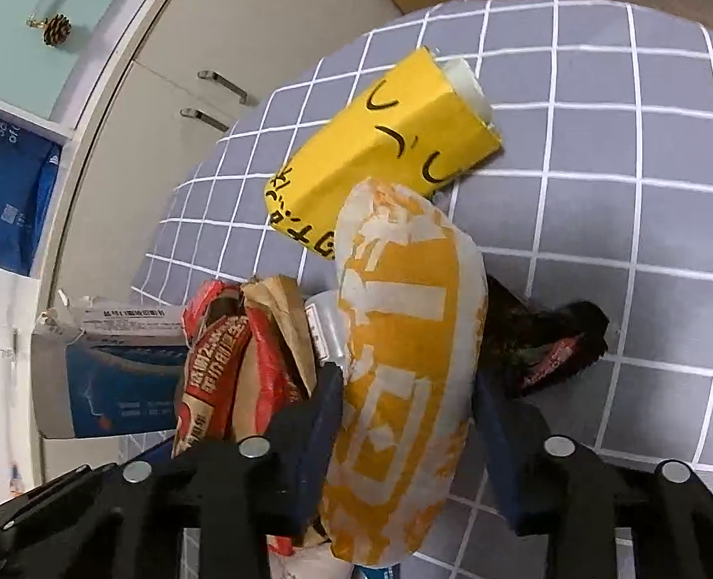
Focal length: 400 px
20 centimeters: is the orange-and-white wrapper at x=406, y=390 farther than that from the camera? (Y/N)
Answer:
N
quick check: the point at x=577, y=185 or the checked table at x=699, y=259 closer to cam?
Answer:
the checked table at x=699, y=259
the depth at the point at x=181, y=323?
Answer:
about 22.0 centimeters
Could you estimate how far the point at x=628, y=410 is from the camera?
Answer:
about 11.0 centimeters
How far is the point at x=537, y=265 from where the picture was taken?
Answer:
about 13.9 centimeters
